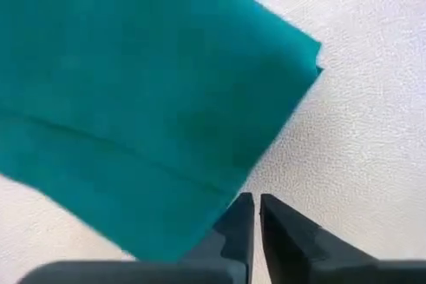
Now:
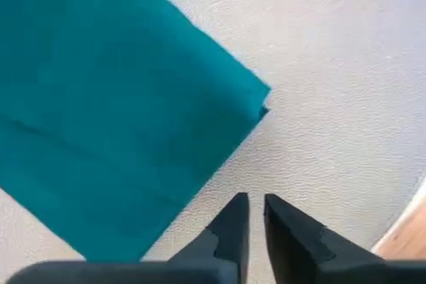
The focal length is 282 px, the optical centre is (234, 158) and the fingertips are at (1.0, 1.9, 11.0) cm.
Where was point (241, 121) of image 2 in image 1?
[292, 87]
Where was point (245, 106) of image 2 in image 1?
[295, 68]
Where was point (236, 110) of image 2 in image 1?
[285, 75]
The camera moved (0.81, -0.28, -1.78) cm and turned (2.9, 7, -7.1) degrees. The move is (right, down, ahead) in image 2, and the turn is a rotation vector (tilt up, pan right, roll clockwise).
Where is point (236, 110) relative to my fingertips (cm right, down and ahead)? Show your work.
In image 1: (285, 75)
Lens distortion: small
Without the rotation = (285, 75) rotated by (-2.9, -7, 7.1) degrees = (258, 96)
Parallax in x = 258 − 236 = 22 px
Pixels from centre = 258 − 234 = 24 px
Depth = (focal length × move right − pixels from centre × move ahead) / parallax = (282 × 0.81 − 24 × (-1.78)) / 22 = (228.42 − (-42.72)) / 22 = 271.14 / 22 = 12.3 cm
Right of the camera = (x − centre x) × depth / focal length = (236 − 234) × 12.3 / 282 = 0.1 cm
Down from the camera = (y − centre y) × depth / focal length = (110 − 158) × 12.3 / 282 = -2.1 cm
Offset = (right, down, depth) − fingertips = (0.1, -2.1, 12.3) − (1.0, 1.9, 11.0) = (-0.9, -4.0, 1.3) cm
Between the fingers? no
